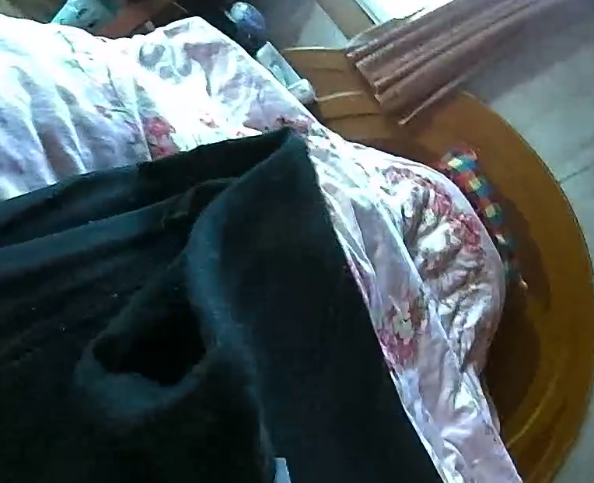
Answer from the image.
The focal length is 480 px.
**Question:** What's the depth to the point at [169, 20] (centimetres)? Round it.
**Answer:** 143 cm

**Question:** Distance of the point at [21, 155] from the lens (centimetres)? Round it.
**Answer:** 14 cm

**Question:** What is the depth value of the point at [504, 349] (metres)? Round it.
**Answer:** 1.80 m

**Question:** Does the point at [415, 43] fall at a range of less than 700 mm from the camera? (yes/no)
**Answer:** no

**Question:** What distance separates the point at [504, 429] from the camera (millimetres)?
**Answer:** 1848 mm

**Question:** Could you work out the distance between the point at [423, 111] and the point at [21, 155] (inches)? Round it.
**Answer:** 70 in

